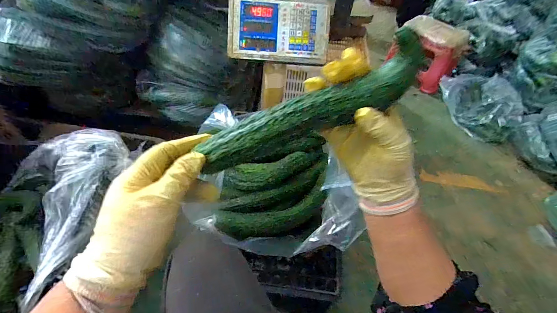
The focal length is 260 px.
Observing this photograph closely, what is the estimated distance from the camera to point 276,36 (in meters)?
0.628

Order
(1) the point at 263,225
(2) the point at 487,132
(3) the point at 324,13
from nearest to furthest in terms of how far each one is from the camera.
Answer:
(1) the point at 263,225 < (3) the point at 324,13 < (2) the point at 487,132

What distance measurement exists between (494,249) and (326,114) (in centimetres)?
112.8

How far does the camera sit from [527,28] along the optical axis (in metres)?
1.364

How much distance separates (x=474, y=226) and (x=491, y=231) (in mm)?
54

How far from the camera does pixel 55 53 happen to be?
0.811 meters

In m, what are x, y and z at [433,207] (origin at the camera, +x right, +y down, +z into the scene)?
(0.643, 0.213, 1.085)

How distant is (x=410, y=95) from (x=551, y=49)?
22.58 inches

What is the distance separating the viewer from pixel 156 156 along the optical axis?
0.795 ft

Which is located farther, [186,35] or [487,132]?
[487,132]

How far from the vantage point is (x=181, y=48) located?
2.749 ft

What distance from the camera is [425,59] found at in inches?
55.93

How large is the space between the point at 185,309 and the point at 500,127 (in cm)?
152.1

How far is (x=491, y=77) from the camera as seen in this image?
122.8 centimetres

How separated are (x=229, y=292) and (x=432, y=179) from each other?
3.374ft

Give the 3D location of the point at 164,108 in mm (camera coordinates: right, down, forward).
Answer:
(-404, -170, 925)

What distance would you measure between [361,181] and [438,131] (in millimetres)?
1348

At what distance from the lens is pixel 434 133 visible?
4.633 ft

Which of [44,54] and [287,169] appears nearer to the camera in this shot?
[287,169]

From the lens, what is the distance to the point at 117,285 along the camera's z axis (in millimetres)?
195

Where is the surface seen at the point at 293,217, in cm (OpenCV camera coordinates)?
(3.1, 12.1, 51.8)

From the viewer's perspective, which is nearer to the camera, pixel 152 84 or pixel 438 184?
pixel 152 84

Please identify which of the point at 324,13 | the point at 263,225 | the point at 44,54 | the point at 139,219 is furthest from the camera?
the point at 44,54
